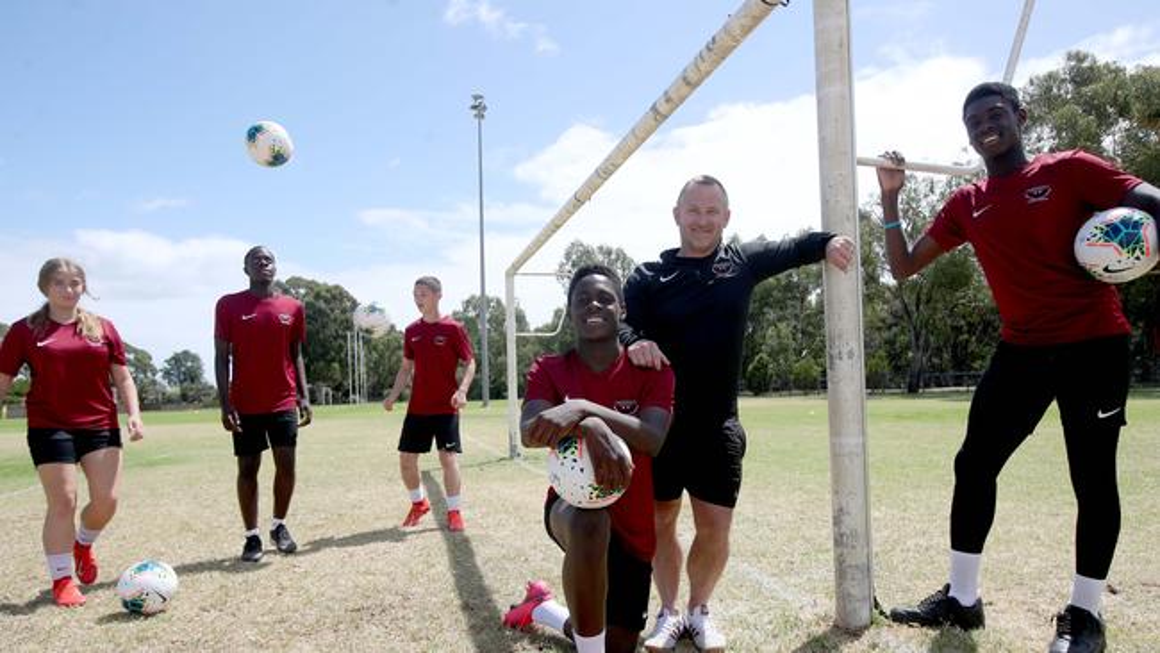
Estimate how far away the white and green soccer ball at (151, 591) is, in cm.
434.4
